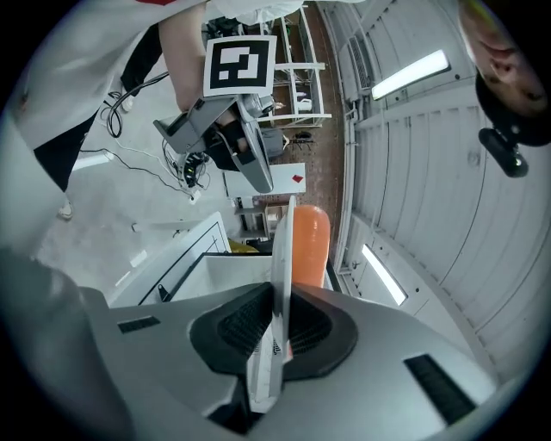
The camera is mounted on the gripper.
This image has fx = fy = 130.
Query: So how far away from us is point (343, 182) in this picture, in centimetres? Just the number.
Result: 261.2
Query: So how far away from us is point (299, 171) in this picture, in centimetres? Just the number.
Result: 214.5
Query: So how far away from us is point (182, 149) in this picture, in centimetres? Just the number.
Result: 14.6
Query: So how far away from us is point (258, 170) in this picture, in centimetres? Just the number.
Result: 16.2
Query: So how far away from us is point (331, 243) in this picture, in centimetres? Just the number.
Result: 340.0
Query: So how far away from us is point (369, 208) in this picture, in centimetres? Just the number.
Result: 237.3
